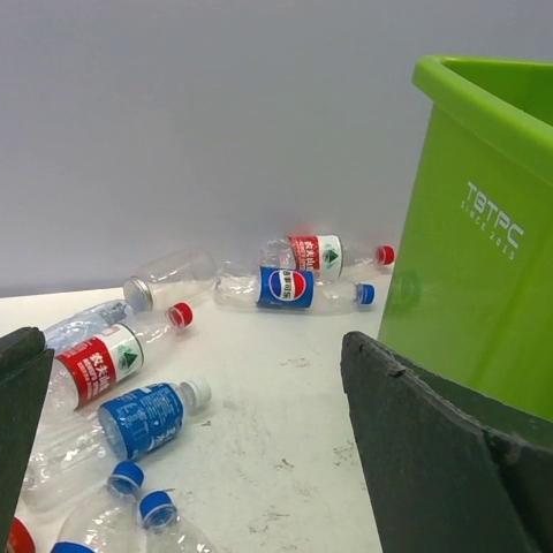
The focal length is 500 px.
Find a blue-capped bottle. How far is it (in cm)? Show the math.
Pixel: (274, 288)
Edge pixels: (216, 284), (374, 297)
Size in pixels = √((374 - 216)² + (297 - 284)²) = 159 px
Real size ≈ 23.5 cm
Distance from the camera = focal length · real size / size in pixels = 500 · 23.5 / 159 = 73.9 cm
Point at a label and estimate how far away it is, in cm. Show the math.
Pixel: (105, 357)
Edge pixels: (73, 378), (137, 341)
Size in pixels = √((137 - 73)² + (378 - 341)²) = 74 px
Real size ≈ 8.5 cm
Distance from the camera = focal length · real size / size in pixels = 500 · 8.5 / 74 = 57.4 cm
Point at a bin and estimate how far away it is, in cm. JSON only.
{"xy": [543, 304], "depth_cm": 27.7}
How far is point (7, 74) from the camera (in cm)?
57.3
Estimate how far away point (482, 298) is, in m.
0.340
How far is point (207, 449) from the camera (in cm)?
53.2
